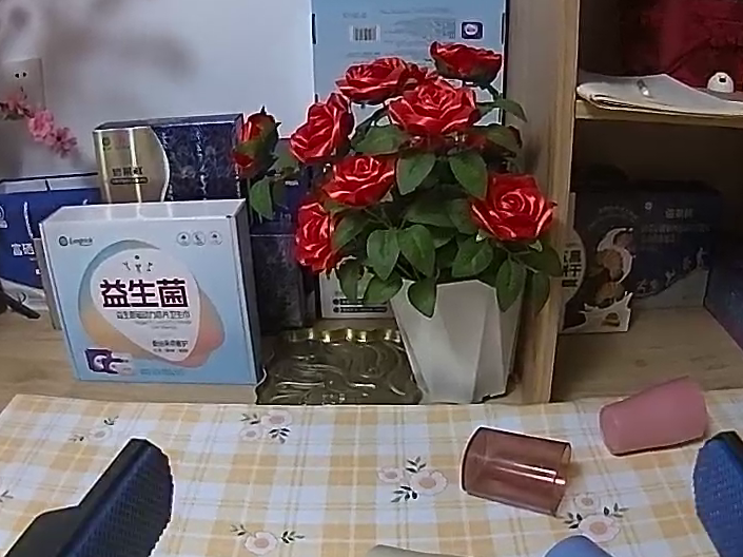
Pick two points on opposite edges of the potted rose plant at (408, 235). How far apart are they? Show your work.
Actual span ≈ 24.3 cm
Opposite edges: (309, 270), (540, 191)
Apparent span = √((540 - 309)² + (270 - 191)²) = 244 px
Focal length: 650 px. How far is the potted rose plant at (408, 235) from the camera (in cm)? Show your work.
Distance from the camera = focal length · actual span / apparent span = 650 · 24.3 / 244 = 64.7 cm
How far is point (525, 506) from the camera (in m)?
0.58
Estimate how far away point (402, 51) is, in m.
0.87
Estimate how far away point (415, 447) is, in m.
0.67
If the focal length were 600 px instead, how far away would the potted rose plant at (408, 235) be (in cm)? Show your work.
Distance from the camera = focal length · actual span / apparent span = 600 · 24.3 / 244 = 59.8 cm
